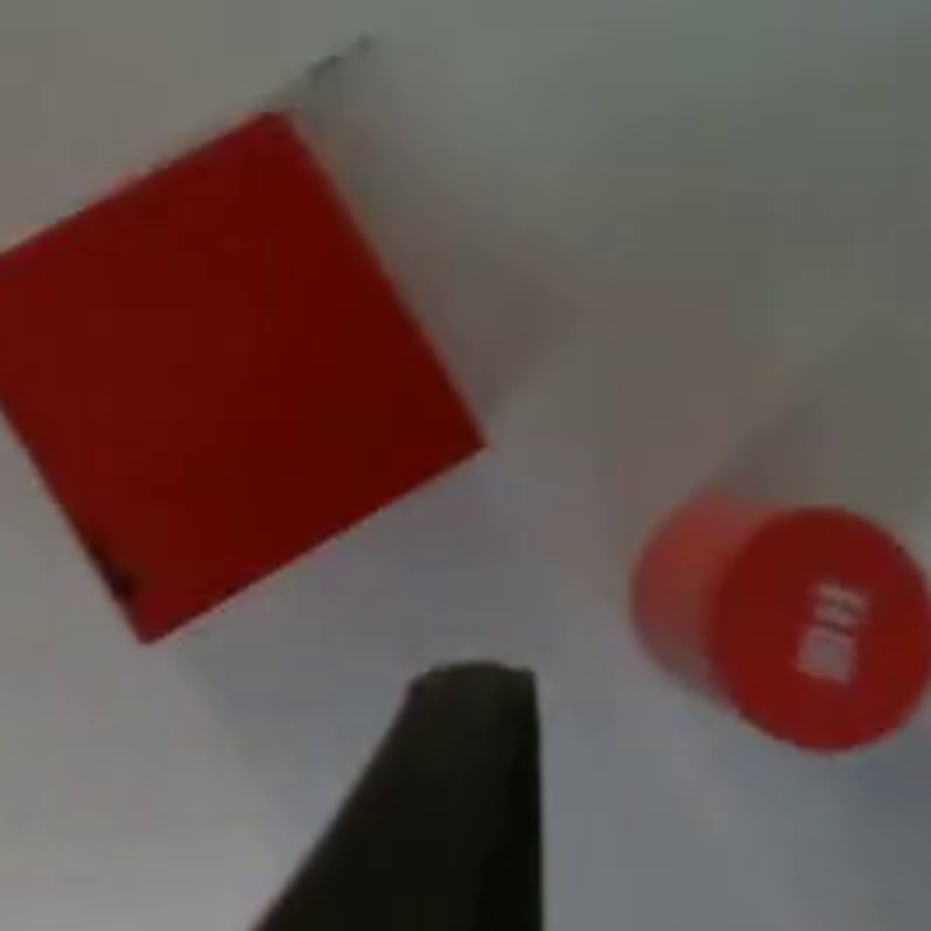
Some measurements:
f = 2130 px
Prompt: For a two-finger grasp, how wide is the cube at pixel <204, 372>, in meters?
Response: Around 0.048 m

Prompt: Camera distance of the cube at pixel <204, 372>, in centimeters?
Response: Around 25.7 cm

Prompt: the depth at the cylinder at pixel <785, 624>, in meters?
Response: Around 0.255 m

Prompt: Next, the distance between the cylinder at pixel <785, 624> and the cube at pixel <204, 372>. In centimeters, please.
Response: Around 7.6 cm

